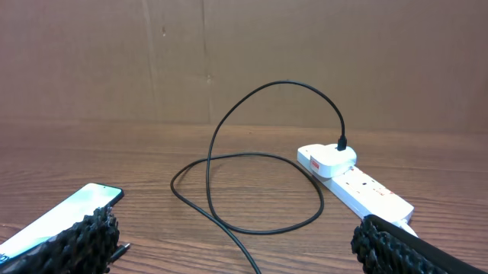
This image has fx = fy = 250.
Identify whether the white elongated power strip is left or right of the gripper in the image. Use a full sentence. Measured against the claw, the white elongated power strip lies right.
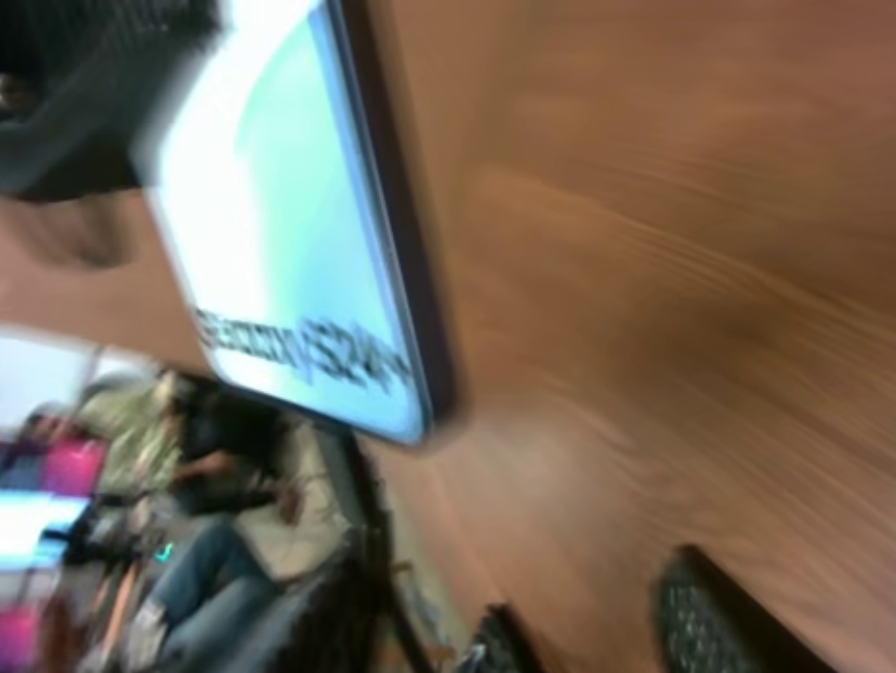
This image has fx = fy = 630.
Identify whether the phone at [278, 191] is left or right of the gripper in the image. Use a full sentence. Measured against the claw, the phone at [278, 191] lies left.
